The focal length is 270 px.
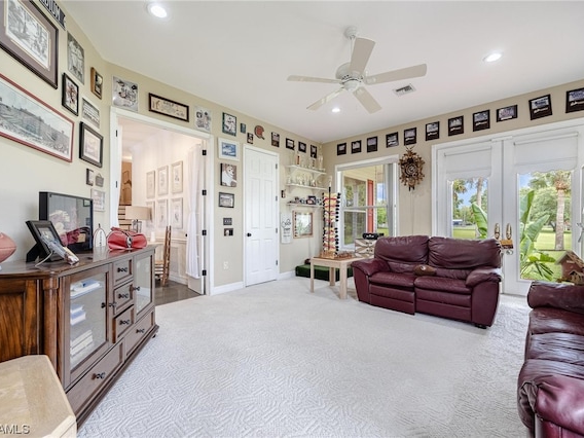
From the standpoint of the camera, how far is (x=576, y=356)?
141cm

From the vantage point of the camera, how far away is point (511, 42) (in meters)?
2.80

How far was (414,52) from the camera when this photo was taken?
9.73ft

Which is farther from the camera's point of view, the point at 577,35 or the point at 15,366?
the point at 577,35

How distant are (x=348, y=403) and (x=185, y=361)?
1330 mm

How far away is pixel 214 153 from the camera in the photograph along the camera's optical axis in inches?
169

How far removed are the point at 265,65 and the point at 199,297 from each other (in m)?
3.29

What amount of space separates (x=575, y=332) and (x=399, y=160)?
4008 millimetres

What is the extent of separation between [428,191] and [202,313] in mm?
4245

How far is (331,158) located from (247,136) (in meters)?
2.30

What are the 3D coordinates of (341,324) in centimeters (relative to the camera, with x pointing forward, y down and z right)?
(304, 117, 55)

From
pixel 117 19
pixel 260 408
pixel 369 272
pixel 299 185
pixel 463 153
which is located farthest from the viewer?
pixel 299 185

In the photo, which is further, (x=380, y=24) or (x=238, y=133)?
(x=238, y=133)

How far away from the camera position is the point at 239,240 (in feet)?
15.4

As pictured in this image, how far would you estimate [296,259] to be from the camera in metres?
5.88

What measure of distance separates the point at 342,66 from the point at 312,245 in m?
4.16

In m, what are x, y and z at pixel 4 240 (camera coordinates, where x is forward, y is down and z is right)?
(1.32, 0.10, -1.40)

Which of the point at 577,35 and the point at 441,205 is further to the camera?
the point at 441,205

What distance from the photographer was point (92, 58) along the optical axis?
9.30ft

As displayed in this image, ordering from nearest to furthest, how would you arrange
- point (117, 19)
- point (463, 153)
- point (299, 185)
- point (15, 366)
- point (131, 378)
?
point (15, 366) < point (131, 378) < point (117, 19) < point (463, 153) < point (299, 185)

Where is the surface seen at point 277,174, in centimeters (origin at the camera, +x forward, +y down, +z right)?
(538, -88, -30)

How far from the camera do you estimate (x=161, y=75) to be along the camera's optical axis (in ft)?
11.4

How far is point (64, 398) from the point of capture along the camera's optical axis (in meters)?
0.80
